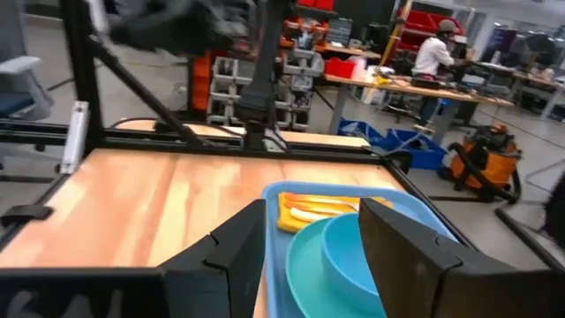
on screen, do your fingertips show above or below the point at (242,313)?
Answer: above
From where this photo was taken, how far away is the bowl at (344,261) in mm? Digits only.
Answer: 416
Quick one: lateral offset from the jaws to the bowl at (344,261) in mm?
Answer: right: 78
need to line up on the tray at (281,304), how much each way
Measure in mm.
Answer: left: 15; down: 248
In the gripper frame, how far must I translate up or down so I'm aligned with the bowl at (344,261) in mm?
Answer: down: 228
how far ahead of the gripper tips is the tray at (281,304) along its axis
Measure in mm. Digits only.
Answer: 184
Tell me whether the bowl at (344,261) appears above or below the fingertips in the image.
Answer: below
